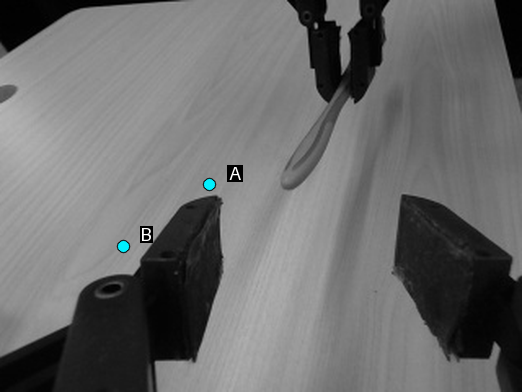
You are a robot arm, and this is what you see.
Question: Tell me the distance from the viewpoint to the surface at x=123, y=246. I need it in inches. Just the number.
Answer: 8.9

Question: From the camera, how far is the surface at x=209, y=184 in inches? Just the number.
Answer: 9.8

